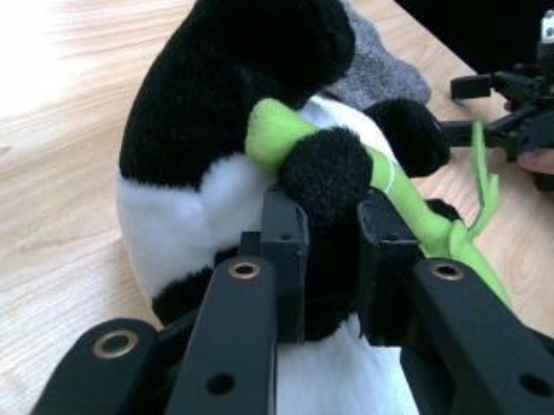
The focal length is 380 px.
**what is distance of the panda located at x=203, y=146 to the camera
(a) 5.1 cm (b) 10.8 cm (c) 2.4 cm**
b

**Compute the depth of the green scarf located at x=402, y=194 in camera coordinates.
(a) 10.7 cm (b) 44.0 cm (c) 17.2 cm (d) 27.5 cm**
a

**Give me the direct distance from the panda located at x=203, y=146 to the green scarf located at x=402, y=194.
(a) 5.9 cm (b) 3.4 cm**
a

**Point x=54, y=180 from point x=47, y=47, distance?
(a) 40.4 cm (b) 10.8 cm (c) 20.9 cm (d) 5.6 cm**
b

**Guess how far point x=54, y=180 is from the lens.
(a) 58.3 cm (b) 98.2 cm (c) 20.6 cm (d) 34.7 cm**
c

